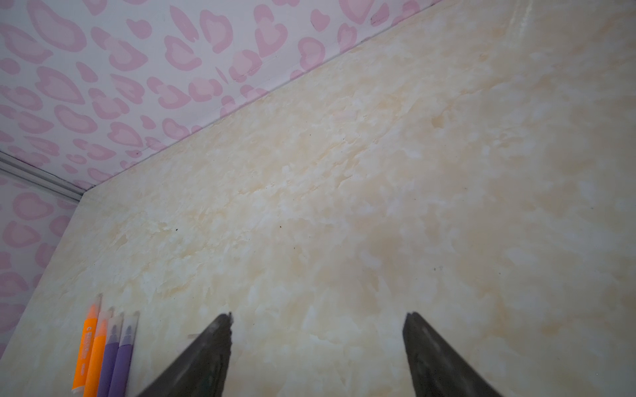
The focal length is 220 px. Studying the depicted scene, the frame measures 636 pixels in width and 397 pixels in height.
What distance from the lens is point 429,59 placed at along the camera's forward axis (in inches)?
13.46

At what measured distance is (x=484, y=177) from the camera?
0.769 feet

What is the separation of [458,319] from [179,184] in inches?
19.76

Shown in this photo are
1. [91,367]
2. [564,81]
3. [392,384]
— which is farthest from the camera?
[91,367]

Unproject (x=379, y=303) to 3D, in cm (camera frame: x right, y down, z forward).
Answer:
(6.3, 9.6, 22.0)

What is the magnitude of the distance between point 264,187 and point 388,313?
0.788ft

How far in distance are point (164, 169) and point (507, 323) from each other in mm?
623

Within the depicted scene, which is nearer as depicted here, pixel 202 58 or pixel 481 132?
pixel 481 132

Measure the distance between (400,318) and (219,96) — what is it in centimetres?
54.2

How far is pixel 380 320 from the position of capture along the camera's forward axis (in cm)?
21.3

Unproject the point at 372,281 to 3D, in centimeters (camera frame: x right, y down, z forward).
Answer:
(6.0, 8.0, 23.1)

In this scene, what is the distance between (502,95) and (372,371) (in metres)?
0.322

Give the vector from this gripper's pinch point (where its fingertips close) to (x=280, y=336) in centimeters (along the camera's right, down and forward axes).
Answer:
(-3.9, 8.9, 14.8)

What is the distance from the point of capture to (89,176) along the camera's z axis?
642mm

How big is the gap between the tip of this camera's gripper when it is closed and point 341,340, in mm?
148

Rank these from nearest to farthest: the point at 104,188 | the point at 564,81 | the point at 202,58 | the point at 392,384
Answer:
the point at 392,384 → the point at 564,81 → the point at 202,58 → the point at 104,188

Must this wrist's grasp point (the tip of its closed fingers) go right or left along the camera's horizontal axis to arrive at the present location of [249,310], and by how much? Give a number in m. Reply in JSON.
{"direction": "left", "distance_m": 0.081}

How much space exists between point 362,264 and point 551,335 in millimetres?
149

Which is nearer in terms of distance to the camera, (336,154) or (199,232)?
(336,154)

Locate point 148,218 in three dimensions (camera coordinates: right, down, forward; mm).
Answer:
(-338, 36, 449)

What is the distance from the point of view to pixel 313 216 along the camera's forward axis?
296 mm

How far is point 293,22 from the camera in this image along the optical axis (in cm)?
42.3

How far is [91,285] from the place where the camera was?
42.0 centimetres

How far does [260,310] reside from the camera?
26.5 cm

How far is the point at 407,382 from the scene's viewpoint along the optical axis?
0.607ft

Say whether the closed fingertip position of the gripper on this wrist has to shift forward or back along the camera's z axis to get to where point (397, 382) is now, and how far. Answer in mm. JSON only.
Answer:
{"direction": "forward", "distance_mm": 92}

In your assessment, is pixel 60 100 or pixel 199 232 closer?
pixel 199 232
